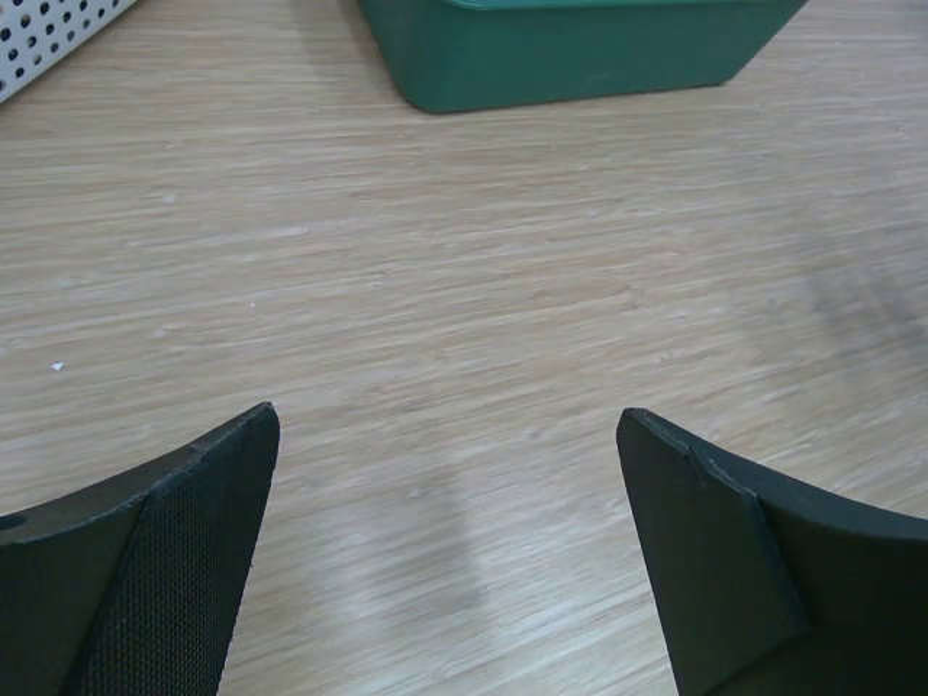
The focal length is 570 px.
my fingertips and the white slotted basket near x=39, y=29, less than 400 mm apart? Yes.
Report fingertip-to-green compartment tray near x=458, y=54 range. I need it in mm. The gap is 237 mm.
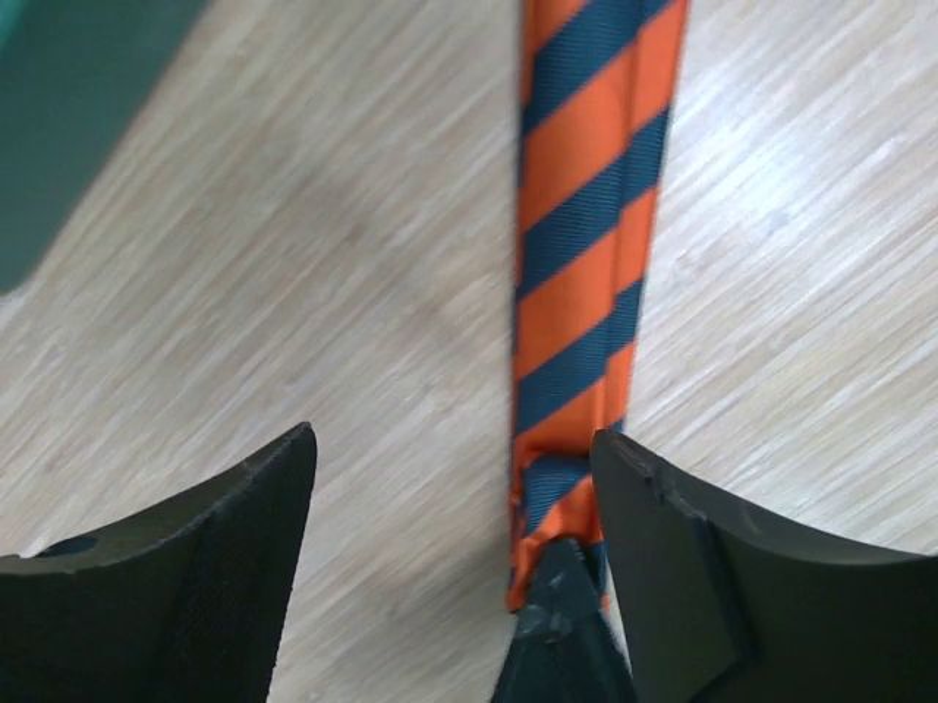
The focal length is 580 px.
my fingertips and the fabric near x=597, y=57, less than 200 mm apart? Yes.
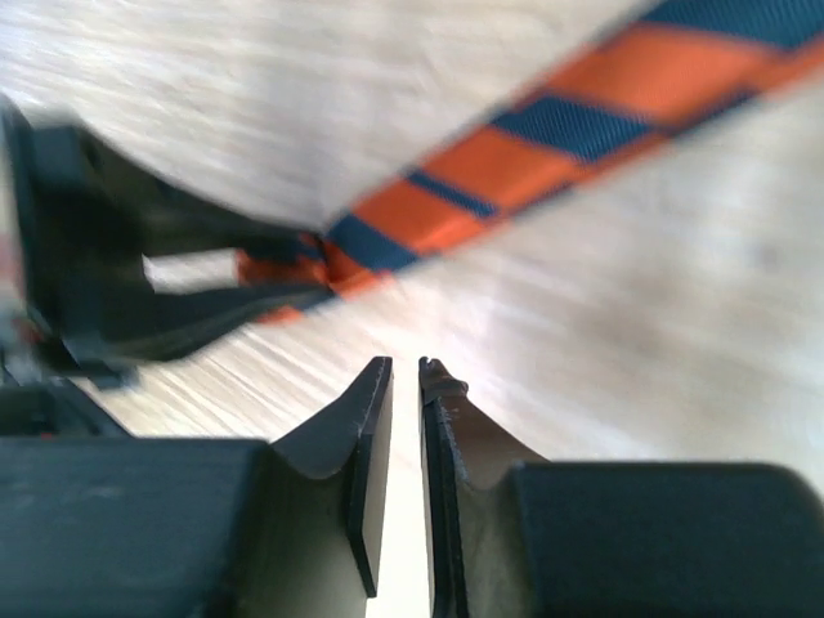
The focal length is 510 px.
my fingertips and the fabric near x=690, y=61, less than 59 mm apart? No.
